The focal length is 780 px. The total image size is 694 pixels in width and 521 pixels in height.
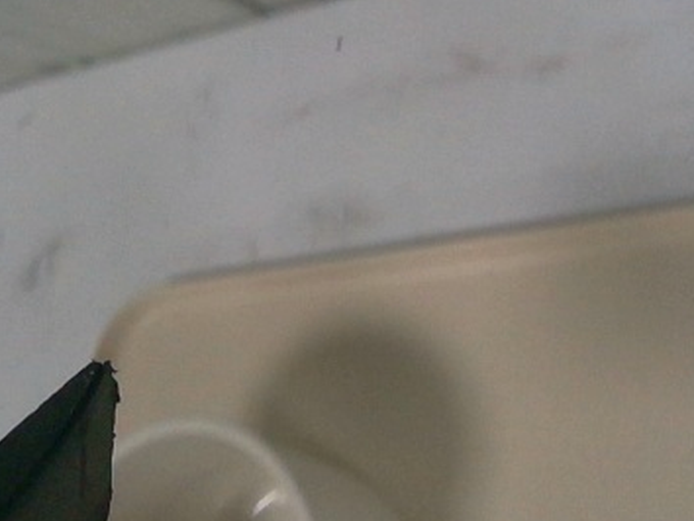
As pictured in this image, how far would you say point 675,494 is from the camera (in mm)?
251

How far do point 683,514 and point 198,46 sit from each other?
32.4 cm

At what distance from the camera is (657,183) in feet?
0.95

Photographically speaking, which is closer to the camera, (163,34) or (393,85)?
(393,85)

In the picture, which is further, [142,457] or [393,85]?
[393,85]

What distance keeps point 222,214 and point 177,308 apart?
50mm

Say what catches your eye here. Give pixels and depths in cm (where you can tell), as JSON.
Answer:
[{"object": "mug", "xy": [224, 496]}, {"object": "plate", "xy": [632, 378], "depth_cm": 26.7}]

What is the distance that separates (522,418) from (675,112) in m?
0.13

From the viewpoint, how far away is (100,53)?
439 mm

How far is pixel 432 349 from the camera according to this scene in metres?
0.30

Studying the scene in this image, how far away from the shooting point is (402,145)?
34.5cm

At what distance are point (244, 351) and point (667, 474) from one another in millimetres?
170

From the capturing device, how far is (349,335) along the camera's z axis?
0.32m

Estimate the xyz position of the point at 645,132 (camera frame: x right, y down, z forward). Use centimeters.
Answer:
(11.6, -5.0, 30.0)

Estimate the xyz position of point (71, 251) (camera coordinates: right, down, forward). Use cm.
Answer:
(-14.5, -0.5, 40.9)

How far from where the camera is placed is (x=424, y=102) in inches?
13.73

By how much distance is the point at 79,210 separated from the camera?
417mm

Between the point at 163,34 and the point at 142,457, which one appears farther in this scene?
the point at 163,34
